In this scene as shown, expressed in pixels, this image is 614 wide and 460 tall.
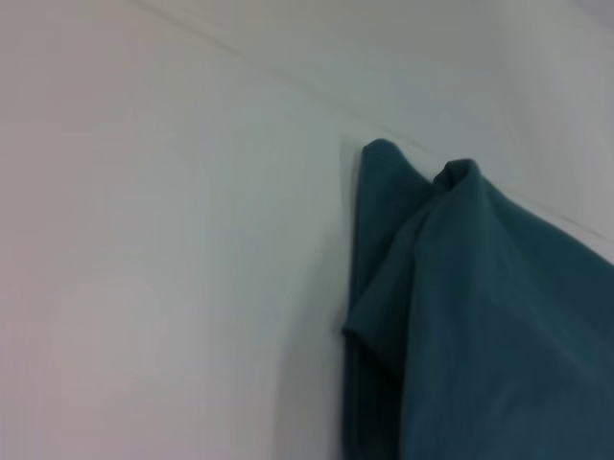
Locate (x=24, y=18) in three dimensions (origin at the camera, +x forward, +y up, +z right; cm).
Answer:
(25.6, 9.4, -12.0)

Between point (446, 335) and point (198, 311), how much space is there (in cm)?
12.2

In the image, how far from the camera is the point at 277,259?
25.6 centimetres

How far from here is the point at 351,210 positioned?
304mm

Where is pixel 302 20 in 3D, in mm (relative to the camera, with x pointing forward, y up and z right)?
(395, 144, 1)

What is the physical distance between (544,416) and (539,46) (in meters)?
0.512

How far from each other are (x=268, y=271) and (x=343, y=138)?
12.1 cm

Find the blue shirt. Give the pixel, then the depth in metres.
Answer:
(480, 317), 0.296 metres

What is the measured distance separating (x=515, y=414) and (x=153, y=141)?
205 mm

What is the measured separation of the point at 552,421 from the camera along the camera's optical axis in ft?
0.931

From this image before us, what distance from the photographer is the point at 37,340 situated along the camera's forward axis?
0.181m

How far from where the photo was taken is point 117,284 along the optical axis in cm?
20.7

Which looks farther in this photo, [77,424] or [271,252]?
[271,252]

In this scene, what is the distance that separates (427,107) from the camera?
42.0 centimetres

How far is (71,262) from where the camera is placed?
7.95 inches

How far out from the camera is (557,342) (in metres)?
0.322

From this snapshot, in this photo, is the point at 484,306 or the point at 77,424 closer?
the point at 77,424

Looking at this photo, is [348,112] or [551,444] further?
[348,112]
